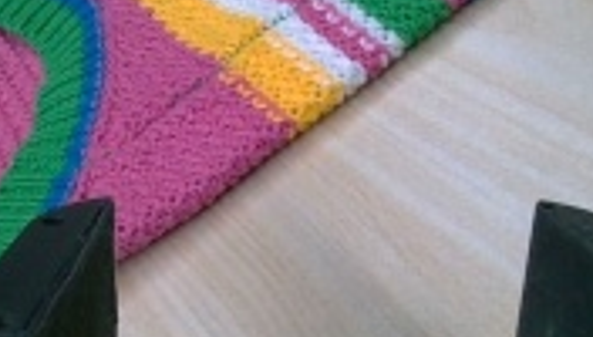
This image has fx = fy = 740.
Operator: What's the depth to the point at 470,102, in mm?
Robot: Roughly 161mm from the viewpoint.
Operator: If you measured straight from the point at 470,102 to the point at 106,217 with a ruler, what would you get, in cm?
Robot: I'd say 9.5cm.
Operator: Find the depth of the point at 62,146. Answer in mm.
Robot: Somewhere near 180mm.
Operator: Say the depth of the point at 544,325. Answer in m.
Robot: It's 0.094m away.
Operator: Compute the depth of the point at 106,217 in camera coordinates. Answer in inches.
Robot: About 3.6in from the camera.
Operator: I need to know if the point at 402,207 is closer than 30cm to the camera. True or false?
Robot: True.
